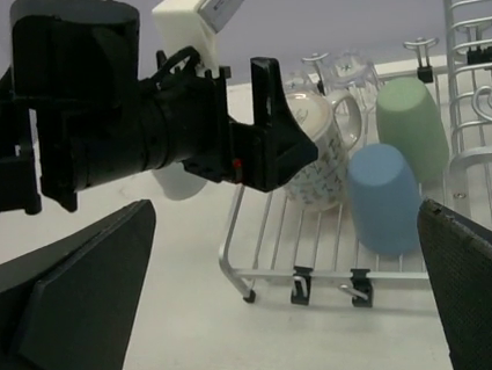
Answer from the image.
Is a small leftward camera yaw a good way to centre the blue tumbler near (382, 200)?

no

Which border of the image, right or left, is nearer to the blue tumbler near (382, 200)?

right

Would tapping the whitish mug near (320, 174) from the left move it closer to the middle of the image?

no

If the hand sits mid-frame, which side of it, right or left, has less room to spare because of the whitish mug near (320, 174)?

right

